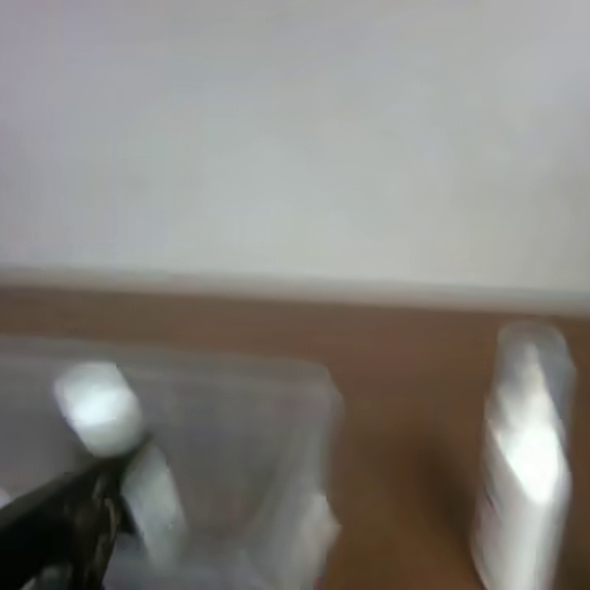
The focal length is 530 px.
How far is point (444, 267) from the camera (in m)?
0.629
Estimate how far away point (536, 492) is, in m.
0.235
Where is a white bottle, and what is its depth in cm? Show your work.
Pixel: (521, 507)
Edge pixels: (483, 453), (565, 461)
Span in pixels = √((565 - 483)² + (461 - 453)²) = 82 px
True span ≈ 3.9 cm
Distance from the camera = focal length × true span / span in pixels = 530 × 3.9 / 82 = 25.2 cm
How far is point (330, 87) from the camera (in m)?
0.564
